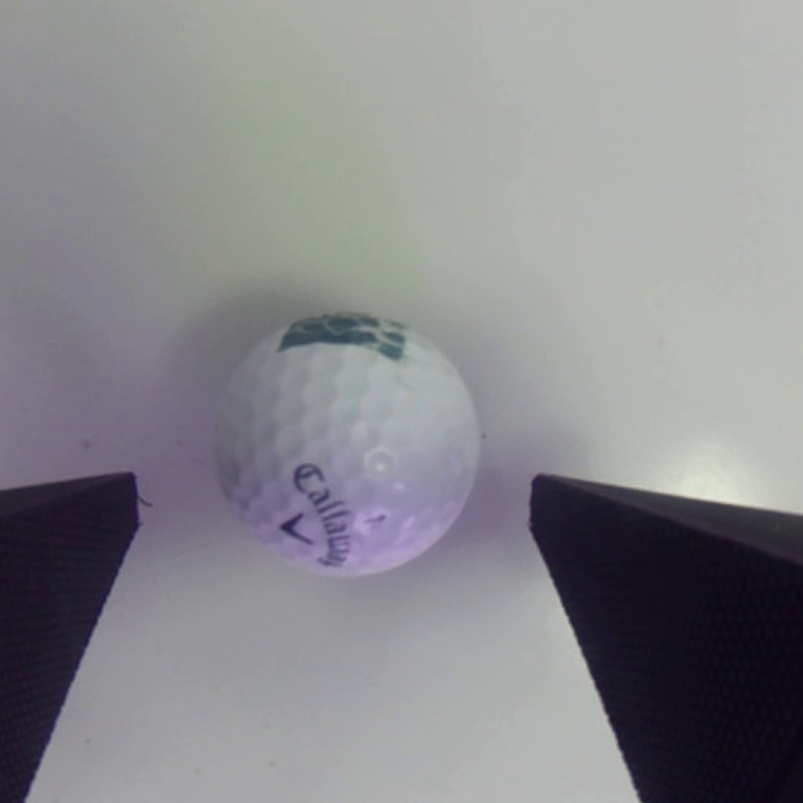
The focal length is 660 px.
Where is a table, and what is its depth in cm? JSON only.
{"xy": [595, 126], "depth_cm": 13.1}
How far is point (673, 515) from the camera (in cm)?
7.1
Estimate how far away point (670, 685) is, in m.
0.07
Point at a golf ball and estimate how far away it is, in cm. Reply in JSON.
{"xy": [347, 442], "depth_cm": 8.8}
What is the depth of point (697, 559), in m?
0.06
